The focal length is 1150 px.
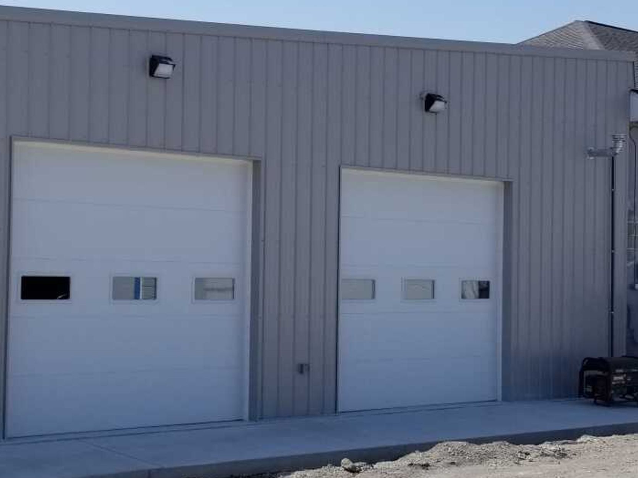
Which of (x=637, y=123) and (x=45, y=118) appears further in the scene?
(x=637, y=123)

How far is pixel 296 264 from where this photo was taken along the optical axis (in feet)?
39.0

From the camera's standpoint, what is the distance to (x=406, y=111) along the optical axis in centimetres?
1275

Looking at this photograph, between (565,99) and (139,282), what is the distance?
19.8 feet

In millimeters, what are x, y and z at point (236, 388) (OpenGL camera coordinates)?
(-833, -1521, -11629)

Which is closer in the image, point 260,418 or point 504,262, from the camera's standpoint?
point 260,418

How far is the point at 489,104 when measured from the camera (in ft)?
44.0

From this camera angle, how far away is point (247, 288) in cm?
1168

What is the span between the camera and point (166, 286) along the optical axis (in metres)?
11.2

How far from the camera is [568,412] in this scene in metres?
12.8

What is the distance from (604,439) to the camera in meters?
11.6

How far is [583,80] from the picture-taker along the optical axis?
47.0ft

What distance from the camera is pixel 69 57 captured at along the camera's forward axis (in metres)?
10.5

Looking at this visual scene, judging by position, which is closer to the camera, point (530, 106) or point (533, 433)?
point (533, 433)

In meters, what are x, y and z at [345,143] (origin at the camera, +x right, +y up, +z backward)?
(0.28, 1.01, -12.27)

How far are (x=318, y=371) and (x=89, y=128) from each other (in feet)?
11.5

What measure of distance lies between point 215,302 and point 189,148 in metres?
1.57

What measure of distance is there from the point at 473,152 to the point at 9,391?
5.95 metres

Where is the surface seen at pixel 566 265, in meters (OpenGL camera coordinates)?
(3.01, -0.32, -14.09)

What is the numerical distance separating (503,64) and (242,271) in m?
4.19

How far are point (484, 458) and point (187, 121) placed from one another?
423 cm
